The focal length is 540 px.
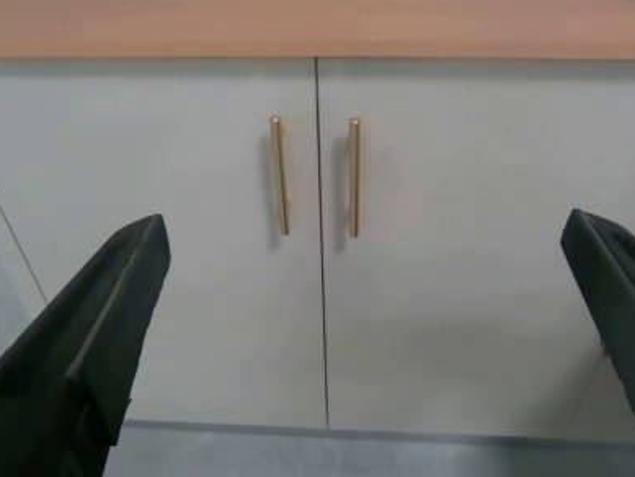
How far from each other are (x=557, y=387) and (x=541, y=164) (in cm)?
42.9

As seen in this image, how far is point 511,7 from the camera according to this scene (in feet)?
1.916

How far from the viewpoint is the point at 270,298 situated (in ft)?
2.416

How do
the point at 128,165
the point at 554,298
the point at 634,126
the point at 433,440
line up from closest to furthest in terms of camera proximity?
1. the point at 634,126
2. the point at 128,165
3. the point at 554,298
4. the point at 433,440

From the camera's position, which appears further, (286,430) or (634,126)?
(286,430)

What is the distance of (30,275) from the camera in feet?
2.427

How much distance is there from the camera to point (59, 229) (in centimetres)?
68.4

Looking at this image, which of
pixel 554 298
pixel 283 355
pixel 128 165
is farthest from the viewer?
pixel 283 355

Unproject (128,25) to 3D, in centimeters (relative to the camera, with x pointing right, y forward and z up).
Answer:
(-19.2, 55.6, 21.8)

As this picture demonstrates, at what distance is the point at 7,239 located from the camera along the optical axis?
70.2 cm

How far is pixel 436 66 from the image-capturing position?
51.7 cm

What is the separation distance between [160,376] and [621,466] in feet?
2.775

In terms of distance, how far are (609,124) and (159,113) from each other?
47.0 centimetres

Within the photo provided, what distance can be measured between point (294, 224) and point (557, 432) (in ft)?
2.055

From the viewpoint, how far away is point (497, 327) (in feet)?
2.455

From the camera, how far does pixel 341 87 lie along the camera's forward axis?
53.8 centimetres

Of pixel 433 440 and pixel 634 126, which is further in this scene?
pixel 433 440

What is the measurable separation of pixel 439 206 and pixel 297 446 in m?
0.606

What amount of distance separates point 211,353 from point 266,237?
0.836 feet

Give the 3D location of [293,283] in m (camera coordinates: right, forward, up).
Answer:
(-0.030, 0.716, -0.060)

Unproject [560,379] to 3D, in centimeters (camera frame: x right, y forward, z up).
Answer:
(38.4, 81.6, -22.2)

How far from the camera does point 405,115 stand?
0.552 m

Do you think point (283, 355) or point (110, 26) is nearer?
point (110, 26)
